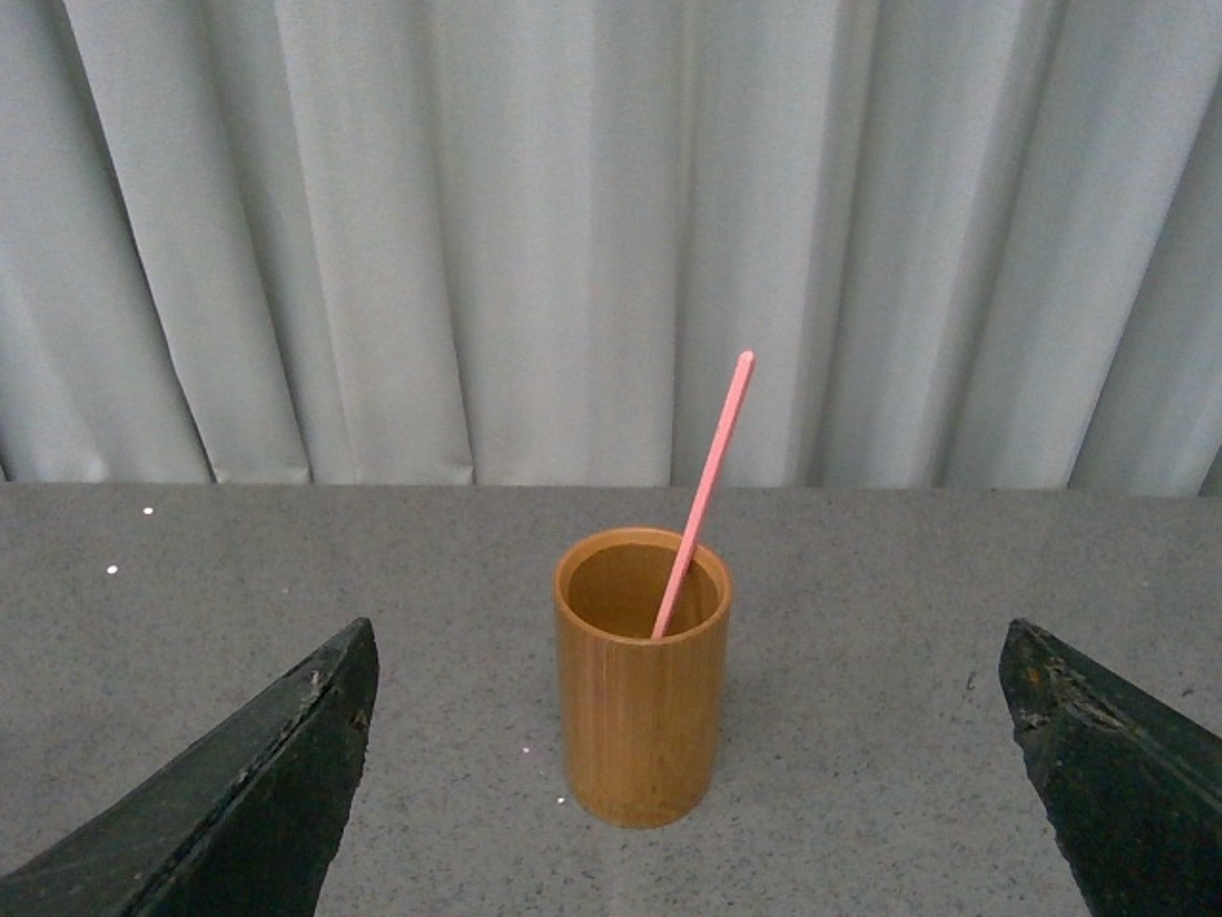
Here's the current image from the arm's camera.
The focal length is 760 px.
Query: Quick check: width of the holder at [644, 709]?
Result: 8 cm
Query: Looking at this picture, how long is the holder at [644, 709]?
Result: 15 cm
